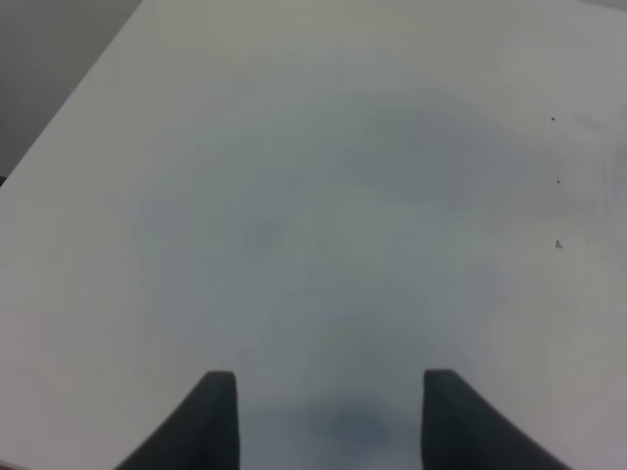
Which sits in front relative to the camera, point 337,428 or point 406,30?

point 337,428

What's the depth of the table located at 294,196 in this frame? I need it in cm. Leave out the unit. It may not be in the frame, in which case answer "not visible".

49.3

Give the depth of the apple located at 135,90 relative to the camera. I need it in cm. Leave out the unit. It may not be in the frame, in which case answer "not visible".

not visible

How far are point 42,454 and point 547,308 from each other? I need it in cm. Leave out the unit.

35.6

